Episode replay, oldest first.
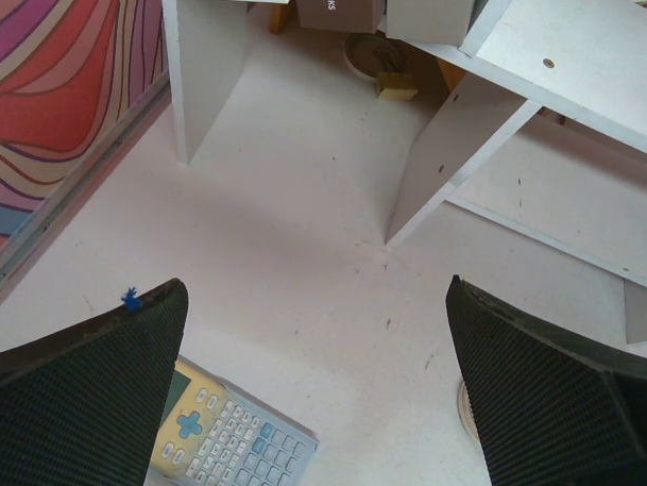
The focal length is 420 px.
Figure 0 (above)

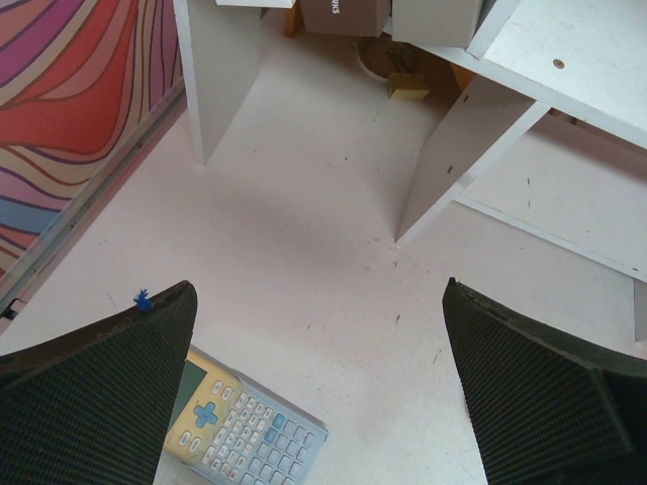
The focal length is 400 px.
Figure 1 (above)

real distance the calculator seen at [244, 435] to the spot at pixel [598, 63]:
0.385 meters.
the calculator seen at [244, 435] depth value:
0.339 meters.
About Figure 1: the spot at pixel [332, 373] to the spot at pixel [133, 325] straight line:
0.315 meters.
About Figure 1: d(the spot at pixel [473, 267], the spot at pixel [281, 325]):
0.240 meters.
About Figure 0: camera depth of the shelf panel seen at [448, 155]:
0.374 meters.
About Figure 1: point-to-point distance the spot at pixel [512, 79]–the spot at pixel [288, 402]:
0.316 meters.
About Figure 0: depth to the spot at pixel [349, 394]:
0.397 meters.
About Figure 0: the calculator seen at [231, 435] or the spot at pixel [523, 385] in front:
The spot at pixel [523, 385].
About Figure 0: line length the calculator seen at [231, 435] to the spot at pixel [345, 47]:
0.502 meters.
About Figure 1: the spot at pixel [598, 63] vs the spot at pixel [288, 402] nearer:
The spot at pixel [598, 63].
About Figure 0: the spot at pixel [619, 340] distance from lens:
0.504 meters.
